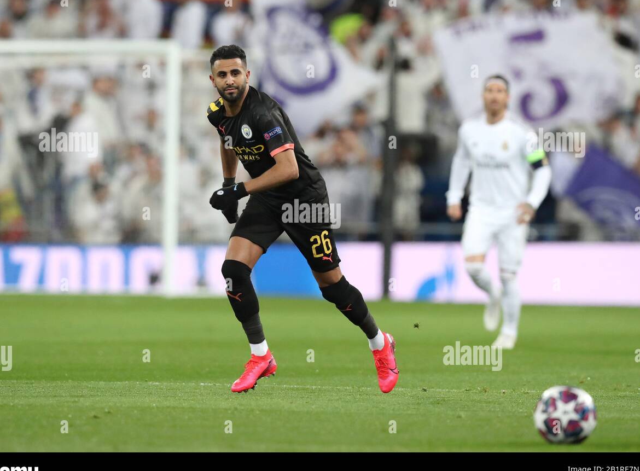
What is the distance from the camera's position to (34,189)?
20.3m

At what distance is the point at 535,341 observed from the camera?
13.1 meters

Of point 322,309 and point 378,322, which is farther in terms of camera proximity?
point 322,309

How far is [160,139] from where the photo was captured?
20.6 meters

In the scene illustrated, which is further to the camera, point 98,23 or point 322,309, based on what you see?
point 98,23

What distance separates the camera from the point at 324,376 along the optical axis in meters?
9.49

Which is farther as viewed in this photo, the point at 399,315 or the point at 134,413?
the point at 399,315

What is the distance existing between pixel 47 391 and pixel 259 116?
2354 millimetres

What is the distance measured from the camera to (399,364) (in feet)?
34.8

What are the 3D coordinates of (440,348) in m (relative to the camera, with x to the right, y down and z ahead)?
(1.19, 1.12, 12.01)

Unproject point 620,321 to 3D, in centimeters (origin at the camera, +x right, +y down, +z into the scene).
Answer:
(393, 113, 1591)

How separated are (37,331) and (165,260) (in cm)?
609

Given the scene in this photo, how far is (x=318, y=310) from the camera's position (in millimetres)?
17372

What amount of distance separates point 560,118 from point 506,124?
271 inches

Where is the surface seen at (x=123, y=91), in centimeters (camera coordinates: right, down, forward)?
(-341, -250, 2109)

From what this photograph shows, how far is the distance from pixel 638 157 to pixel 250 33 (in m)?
6.90

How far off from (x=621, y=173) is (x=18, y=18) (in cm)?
1143

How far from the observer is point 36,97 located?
2086cm

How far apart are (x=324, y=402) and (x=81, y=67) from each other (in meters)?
14.7

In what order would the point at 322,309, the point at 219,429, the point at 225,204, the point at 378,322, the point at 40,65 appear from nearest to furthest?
the point at 219,429
the point at 225,204
the point at 378,322
the point at 322,309
the point at 40,65

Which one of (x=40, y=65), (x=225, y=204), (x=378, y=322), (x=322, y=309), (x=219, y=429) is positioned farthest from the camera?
(x=40, y=65)

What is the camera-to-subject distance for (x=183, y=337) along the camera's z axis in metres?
13.0

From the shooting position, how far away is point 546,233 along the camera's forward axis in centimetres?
1901
